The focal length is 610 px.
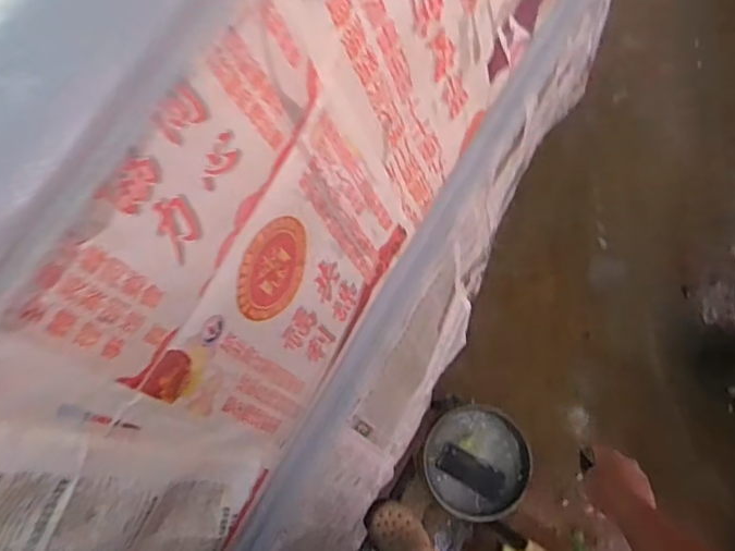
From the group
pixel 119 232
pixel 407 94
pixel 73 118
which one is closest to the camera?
pixel 73 118

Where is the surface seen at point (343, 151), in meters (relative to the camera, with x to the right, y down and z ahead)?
(-0.023, -0.118, 0.585)

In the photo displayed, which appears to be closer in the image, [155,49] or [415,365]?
[155,49]

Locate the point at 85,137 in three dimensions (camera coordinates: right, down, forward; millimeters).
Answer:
(-164, -80, 355)

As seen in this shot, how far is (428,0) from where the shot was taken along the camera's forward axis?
616mm

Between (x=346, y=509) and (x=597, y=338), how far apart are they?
1.692 m

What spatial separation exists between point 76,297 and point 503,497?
1134 mm

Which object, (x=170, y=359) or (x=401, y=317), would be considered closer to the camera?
(x=170, y=359)

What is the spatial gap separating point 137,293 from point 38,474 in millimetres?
133

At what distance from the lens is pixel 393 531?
1424 mm

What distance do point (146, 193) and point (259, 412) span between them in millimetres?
289

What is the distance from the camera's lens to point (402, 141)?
67.4cm

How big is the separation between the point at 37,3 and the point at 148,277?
0.180 metres

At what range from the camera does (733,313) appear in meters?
2.387

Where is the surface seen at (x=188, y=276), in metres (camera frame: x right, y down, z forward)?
(-0.133, 0.000, 0.455)

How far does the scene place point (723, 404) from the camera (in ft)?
7.436

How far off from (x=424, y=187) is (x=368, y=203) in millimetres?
120

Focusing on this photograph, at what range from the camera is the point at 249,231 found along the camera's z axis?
495mm

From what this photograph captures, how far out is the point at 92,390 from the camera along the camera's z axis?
0.420 metres

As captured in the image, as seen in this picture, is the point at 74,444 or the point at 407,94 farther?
the point at 407,94

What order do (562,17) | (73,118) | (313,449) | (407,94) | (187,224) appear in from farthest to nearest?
(562,17)
(313,449)
(407,94)
(187,224)
(73,118)

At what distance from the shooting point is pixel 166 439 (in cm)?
50.2

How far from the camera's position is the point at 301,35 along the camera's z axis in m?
0.475
